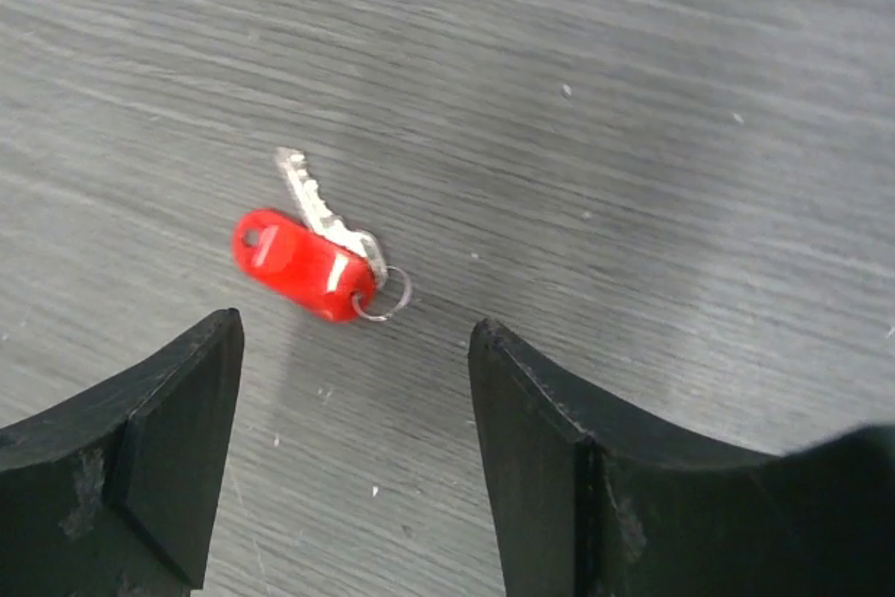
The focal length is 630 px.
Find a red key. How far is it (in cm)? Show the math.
Location: (289, 259)
Edges: (236, 229), (368, 302)
Size in pixels = √((368 - 236)² + (302 - 229)²) = 151 px
True size ≈ 4.8 cm
Distance = focal length × true size / size in pixels = 630 × 4.8 / 151 = 20.0 cm
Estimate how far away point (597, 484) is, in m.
0.069
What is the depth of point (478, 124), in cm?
18.2
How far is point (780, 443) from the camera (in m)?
0.166
